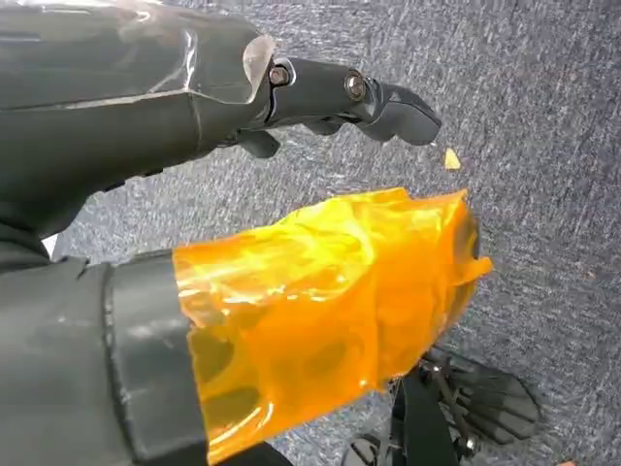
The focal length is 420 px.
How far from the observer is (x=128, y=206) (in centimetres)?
108.3

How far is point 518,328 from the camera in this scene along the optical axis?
22.07 inches

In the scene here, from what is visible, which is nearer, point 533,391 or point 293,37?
point 533,391

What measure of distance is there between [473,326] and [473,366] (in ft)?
0.18

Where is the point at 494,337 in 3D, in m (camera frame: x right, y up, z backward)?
(0.263, -0.149, -0.577)

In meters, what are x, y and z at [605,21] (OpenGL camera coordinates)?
(0.399, 0.286, -0.535)

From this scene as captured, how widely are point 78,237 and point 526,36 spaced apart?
3.877 feet

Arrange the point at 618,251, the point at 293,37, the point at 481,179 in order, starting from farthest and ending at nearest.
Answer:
the point at 293,37, the point at 481,179, the point at 618,251

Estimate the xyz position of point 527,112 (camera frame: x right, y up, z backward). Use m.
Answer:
(0.313, 0.175, -0.581)

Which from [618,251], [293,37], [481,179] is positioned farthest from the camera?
[293,37]

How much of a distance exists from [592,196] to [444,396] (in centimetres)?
32.9

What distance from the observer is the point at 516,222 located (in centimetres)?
57.4

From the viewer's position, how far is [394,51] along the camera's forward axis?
71.1 cm

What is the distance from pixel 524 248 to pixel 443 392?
22.9 cm

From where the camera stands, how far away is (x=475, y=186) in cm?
61.2

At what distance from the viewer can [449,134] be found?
643 millimetres

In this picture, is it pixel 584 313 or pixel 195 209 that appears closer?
pixel 584 313

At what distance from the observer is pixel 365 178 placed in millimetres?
721

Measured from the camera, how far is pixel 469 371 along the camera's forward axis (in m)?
0.58

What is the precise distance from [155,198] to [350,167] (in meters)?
0.53

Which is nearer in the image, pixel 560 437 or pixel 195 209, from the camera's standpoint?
pixel 560 437

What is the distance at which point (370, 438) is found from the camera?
26.21 inches

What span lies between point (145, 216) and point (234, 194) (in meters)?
0.29
